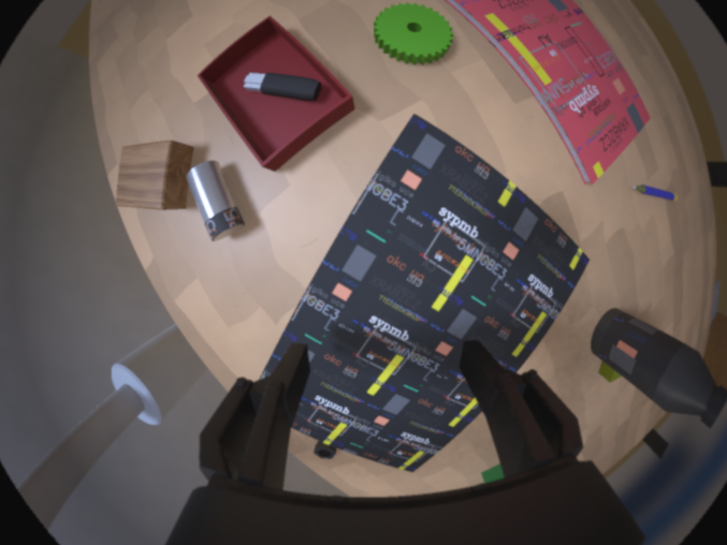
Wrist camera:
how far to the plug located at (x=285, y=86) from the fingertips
7.0 inches
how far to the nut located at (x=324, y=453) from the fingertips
6.3 inches
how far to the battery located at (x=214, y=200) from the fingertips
5.6 inches
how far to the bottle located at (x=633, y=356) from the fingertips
8.3 inches
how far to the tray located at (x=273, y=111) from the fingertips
6.9 inches
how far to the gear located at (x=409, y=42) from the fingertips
8.0 inches
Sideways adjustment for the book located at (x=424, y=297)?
right 1.0 inches
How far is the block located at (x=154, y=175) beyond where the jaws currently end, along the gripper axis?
1.0 inches
